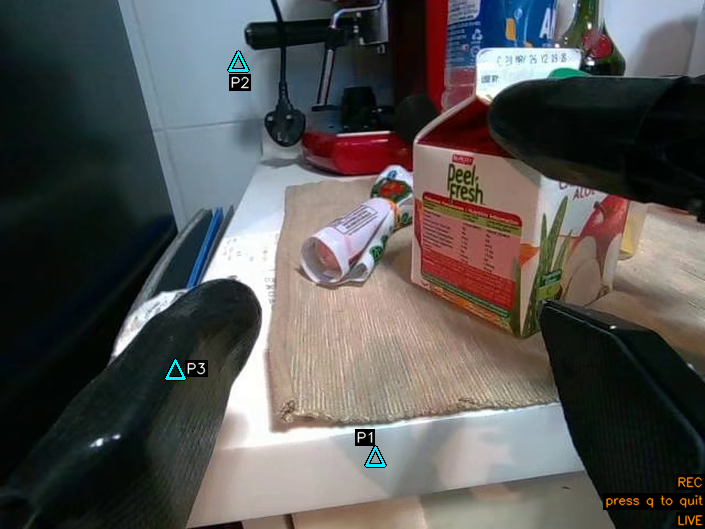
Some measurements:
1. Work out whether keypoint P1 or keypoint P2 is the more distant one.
Keypoint P2 lies farther out.
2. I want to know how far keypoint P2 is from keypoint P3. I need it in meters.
Close to 0.62 metres.
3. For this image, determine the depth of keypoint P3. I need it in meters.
0.06 metres or so.
